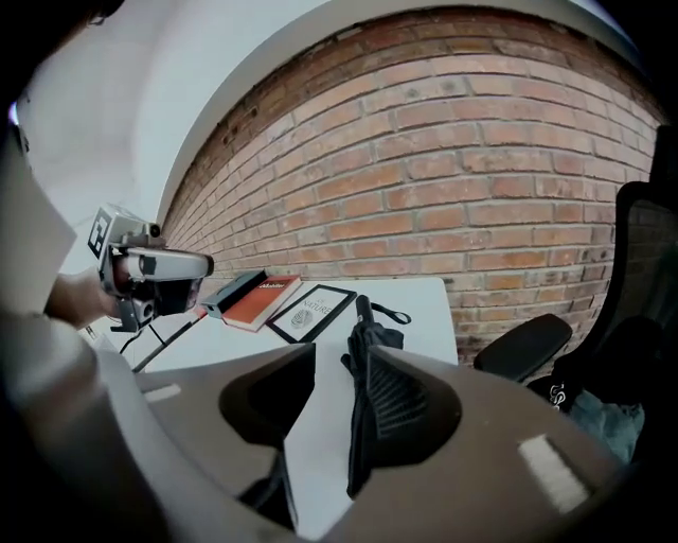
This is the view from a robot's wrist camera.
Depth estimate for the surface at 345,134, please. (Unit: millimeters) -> 320
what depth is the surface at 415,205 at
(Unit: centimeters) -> 34.0
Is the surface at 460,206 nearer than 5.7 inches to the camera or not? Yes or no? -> No.
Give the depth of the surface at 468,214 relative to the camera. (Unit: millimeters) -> 297
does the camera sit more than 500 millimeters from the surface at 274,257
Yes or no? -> Yes.
